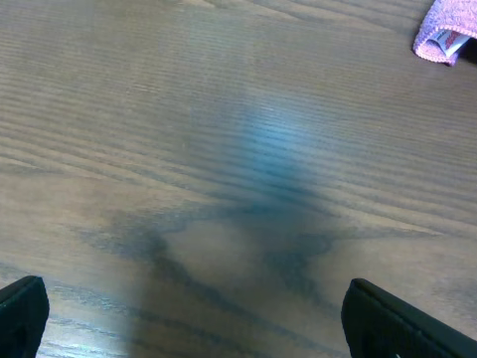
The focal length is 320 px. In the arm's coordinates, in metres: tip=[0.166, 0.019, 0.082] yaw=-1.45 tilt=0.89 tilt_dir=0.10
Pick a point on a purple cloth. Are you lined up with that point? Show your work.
Purple cloth: at (475, 18)
Where the gripper would land, going straight down: (184, 310)
Gap right in the image ≈ 0.224 m
Gap up in the image ≈ 0.215 m
Image right, in the arm's axes = (cos(yaw), sin(yaw)) = (cos(-1.45), sin(-1.45)) = (0.121, -0.993)
Image up, in the arm's axes = (-sin(yaw), cos(yaw)) = (0.993, 0.121)
Move = gap right × image right + gap up × image up = 0.224 × (0.121, -0.993) + 0.215 × (0.993, 0.121) = (0.241, -0.196) m
Target = tip + move = (0.166, 0.019) + (0.241, -0.196) = (0.407, -0.177) m
Length of the move = √(0.241² + (-0.196)²) = 0.311 m
Lined up (within 0.02 m)? 0.311 ≥ 0.02, so no
